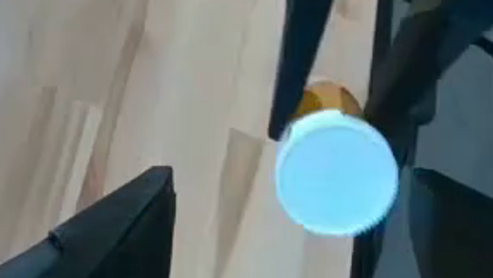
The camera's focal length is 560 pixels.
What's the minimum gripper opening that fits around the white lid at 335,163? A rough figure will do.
0.03 m
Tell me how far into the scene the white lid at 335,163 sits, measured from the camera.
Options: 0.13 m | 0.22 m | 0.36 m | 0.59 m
0.13 m
